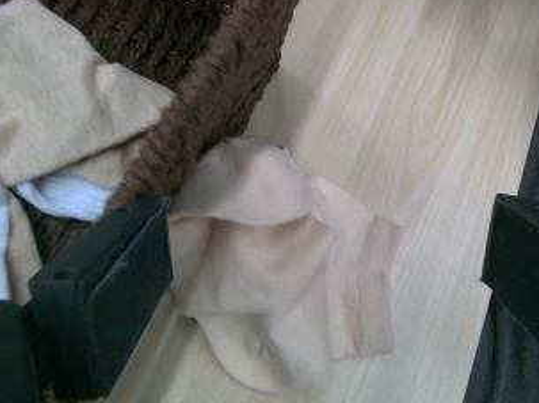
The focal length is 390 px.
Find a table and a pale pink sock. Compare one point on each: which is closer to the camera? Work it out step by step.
Table: pixel (410, 110), depth ≈ 25.1 cm
Pale pink sock: pixel (278, 270), depth ≈ 16.4 cm
Compare the depths: 16.4 < 25.1
Closer to the camera: pale pink sock
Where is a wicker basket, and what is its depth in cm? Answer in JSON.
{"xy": [216, 84], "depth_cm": 10.3}
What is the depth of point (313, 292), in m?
0.20
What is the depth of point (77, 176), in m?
0.18
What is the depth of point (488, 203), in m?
0.24
